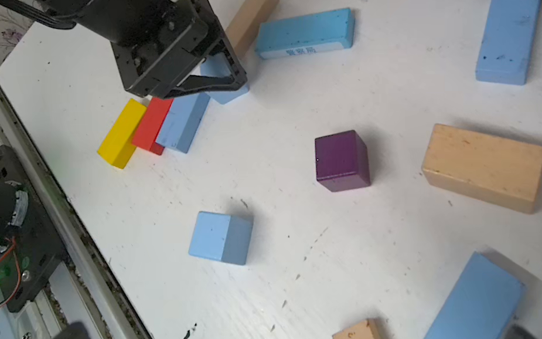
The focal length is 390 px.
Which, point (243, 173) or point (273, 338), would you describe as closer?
point (273, 338)

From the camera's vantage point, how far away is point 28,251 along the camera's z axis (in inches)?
16.01

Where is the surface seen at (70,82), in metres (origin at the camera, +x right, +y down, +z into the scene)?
(-0.244, -0.102, 0.492)

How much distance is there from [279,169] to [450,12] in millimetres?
171

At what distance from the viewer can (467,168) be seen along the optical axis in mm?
218

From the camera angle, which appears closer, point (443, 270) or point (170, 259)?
point (443, 270)

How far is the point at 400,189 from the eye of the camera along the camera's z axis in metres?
0.263

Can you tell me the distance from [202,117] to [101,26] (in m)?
0.135

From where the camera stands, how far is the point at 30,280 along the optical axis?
15.34 inches

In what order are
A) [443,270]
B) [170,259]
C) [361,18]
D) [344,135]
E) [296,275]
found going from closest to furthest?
[443,270] < [344,135] < [296,275] < [361,18] < [170,259]

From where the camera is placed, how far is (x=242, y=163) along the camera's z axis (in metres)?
0.332

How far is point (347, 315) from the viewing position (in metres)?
0.258

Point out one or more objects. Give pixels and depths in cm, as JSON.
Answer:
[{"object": "blue oblong block", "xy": [472, 318], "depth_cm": 21.1}]

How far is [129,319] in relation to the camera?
13.70 inches

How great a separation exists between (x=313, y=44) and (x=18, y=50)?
0.486 metres

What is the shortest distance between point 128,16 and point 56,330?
271mm

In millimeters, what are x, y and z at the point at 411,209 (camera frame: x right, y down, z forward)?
(92, 23, 256)

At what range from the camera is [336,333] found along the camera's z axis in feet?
0.800
